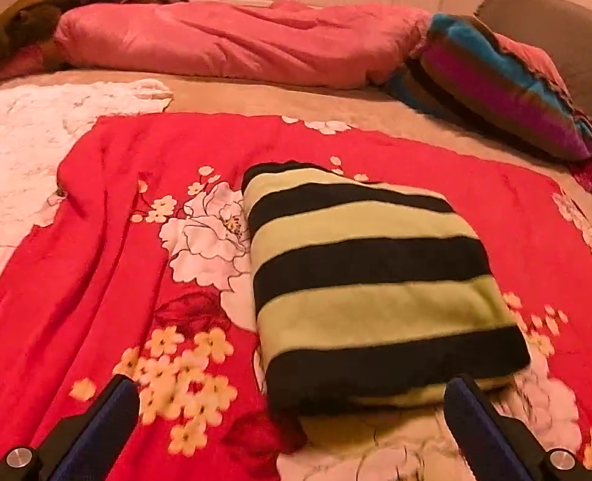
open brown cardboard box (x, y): Open brown cardboard box not visible
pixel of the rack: Not in the image
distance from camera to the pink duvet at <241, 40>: 0.752 metres
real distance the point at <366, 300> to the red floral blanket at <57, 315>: 0.234 metres
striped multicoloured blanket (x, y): <498, 76>
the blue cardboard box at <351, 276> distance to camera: Not in frame
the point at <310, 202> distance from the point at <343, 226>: 0.043 metres
